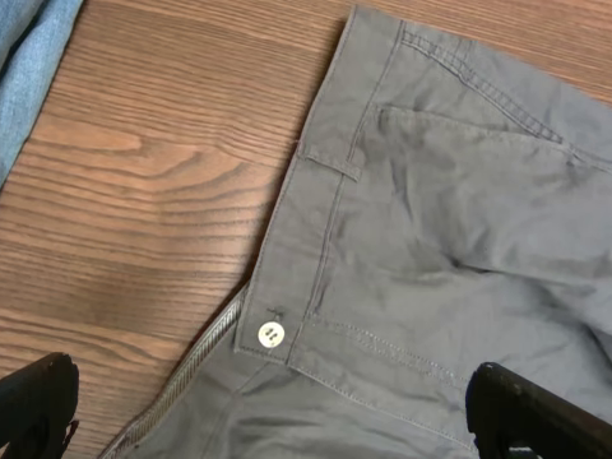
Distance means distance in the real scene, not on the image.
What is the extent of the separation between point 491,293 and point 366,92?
167mm

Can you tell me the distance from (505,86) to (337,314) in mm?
218

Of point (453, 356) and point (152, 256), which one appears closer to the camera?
point (152, 256)

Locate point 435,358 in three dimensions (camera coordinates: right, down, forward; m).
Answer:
(0.087, 0.088, 0.286)

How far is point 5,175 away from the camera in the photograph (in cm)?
24.0

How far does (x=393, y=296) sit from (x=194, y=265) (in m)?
0.135

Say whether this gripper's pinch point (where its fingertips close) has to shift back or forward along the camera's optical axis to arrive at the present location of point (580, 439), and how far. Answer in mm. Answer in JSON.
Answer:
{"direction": "back", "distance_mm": 29}

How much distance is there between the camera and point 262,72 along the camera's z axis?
0.941ft

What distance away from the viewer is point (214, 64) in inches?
11.03

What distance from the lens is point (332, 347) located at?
0.899ft

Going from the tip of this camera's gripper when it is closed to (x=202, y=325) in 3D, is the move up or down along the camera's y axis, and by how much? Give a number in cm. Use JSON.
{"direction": "down", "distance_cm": 2.7}

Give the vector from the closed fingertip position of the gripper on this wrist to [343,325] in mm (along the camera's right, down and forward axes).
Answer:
(32, 30, 183)

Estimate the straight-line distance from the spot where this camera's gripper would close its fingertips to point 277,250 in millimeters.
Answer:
181

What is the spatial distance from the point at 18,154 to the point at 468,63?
322 millimetres

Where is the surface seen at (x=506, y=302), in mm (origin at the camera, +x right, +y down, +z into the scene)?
(139, 51, 297)

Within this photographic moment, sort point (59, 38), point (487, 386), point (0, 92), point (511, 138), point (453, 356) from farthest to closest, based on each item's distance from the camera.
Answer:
point (511, 138)
point (453, 356)
point (59, 38)
point (0, 92)
point (487, 386)

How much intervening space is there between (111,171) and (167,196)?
0.039 metres

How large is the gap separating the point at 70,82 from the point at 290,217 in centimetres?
16.8

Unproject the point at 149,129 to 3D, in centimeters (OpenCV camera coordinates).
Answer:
(-10.3, -6.6, 26.6)

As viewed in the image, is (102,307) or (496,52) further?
(496,52)

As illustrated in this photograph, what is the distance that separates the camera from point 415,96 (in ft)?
1.014

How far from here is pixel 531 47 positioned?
1.102 ft

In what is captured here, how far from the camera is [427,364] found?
28.5cm

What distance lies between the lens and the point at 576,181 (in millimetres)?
329

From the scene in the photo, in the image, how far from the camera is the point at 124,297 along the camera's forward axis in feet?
0.820

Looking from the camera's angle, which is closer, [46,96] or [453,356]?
[46,96]

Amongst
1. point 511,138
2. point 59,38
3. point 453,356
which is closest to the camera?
point 59,38
